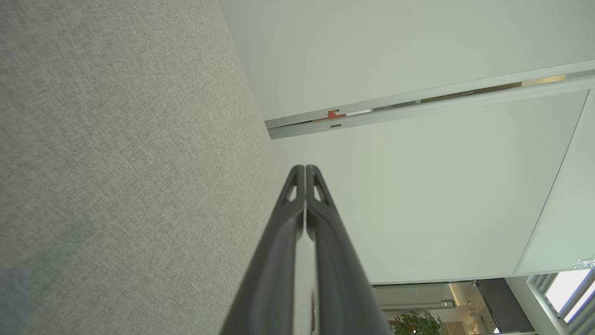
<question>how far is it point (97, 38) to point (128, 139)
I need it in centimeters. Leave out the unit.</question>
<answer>7.0</answer>
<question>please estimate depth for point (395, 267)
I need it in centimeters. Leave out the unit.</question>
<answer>111.4</answer>
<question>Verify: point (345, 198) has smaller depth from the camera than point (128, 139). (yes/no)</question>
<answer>no</answer>
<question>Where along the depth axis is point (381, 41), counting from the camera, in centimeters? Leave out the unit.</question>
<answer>59.8</answer>
